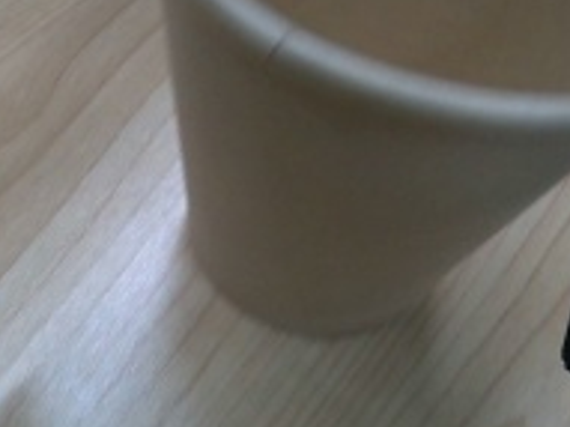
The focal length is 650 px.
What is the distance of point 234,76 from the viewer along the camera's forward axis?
67 mm

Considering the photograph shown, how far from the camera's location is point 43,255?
0.132 m

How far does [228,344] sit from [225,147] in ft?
0.195

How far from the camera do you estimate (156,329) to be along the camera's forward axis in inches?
5.03

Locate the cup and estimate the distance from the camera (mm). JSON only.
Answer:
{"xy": [410, 114], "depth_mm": 59}

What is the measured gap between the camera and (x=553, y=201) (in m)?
0.159

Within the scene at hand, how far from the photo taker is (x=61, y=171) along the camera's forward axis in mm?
143

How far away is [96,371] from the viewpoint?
121mm

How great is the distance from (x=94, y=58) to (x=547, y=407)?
0.130m

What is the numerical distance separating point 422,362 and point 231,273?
44mm

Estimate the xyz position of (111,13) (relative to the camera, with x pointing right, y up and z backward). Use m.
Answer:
(-0.046, 0.053, -0.170)

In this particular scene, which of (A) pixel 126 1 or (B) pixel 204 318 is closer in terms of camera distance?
(B) pixel 204 318

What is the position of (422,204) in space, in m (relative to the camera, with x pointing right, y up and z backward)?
(0.015, 0.001, -0.075)

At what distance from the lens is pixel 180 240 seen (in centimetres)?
13.9

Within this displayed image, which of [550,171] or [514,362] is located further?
[514,362]

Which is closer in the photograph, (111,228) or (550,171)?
(550,171)

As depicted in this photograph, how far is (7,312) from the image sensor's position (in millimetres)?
125

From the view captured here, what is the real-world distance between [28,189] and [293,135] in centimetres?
9.2
